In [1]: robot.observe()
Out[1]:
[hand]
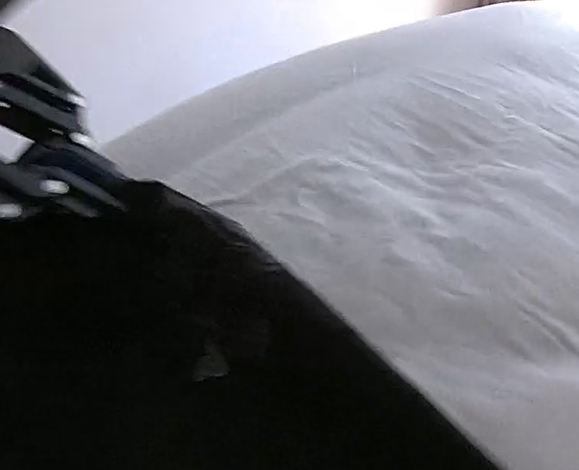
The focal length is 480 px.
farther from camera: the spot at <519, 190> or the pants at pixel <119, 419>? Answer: spot at <519, 190>
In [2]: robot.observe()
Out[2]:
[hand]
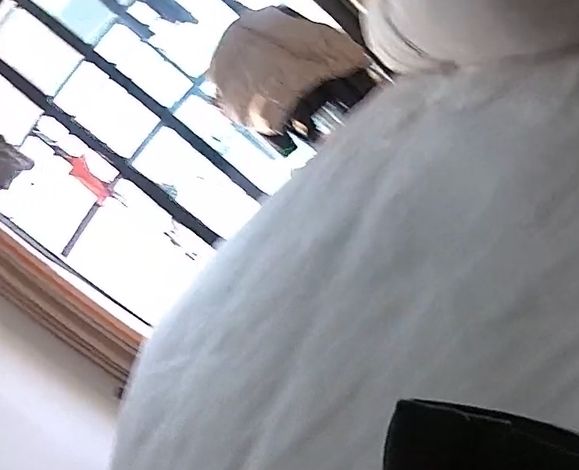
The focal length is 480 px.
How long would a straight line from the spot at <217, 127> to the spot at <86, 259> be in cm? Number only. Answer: 104.7
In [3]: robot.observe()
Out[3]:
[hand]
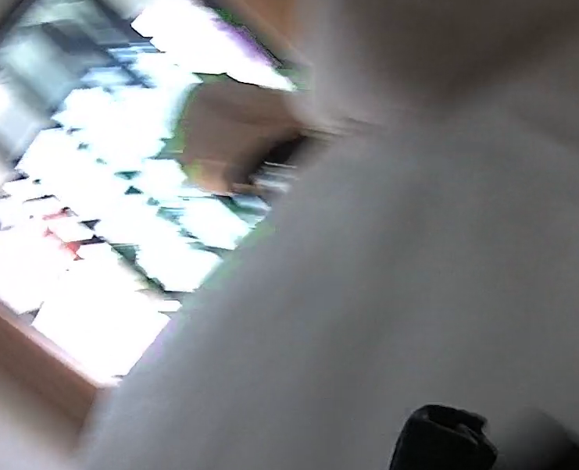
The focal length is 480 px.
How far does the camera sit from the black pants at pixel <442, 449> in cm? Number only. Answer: 9.2
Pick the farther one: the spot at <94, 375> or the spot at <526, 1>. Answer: spot at <94, 375>
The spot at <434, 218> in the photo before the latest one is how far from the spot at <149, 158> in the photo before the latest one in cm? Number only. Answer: 225.3
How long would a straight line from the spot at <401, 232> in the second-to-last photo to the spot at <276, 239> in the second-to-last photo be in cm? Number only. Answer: 47.4
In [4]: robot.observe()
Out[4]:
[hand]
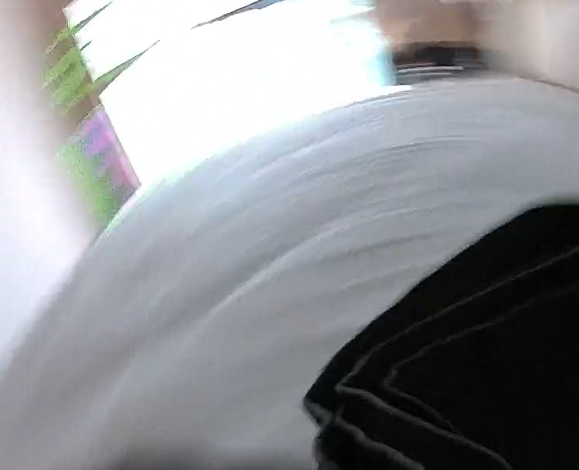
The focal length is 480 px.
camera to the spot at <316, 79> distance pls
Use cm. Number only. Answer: 260.3
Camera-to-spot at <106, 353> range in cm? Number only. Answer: 51.9
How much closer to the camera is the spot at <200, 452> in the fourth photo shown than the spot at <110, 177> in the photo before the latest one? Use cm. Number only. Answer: 232.4
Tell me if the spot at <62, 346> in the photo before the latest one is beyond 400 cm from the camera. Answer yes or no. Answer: No.
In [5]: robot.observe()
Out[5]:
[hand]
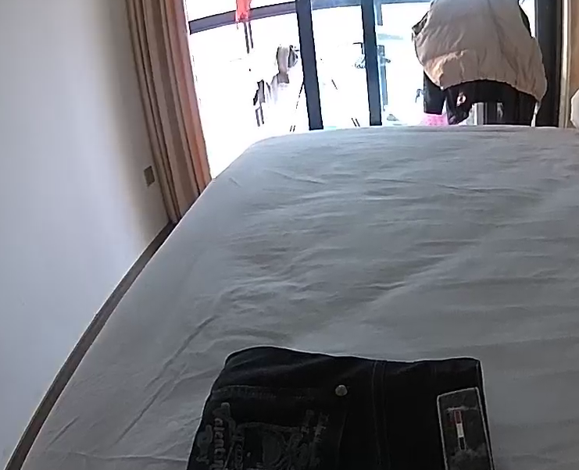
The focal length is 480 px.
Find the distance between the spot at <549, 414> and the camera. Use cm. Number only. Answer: 37.4
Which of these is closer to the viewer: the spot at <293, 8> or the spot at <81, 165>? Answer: spot at <81, 165>
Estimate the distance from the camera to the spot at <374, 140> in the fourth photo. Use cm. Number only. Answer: 92.2
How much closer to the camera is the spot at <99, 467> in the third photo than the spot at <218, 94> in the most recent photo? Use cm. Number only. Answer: 191.4
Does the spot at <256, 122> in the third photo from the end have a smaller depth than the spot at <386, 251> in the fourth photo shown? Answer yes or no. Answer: No.
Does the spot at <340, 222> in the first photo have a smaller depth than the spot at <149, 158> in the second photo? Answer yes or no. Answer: Yes.
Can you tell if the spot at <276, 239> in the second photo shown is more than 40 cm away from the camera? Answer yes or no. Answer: Yes.
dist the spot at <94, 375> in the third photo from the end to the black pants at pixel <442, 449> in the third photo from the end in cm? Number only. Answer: 262.5
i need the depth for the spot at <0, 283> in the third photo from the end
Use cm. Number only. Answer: 256.2
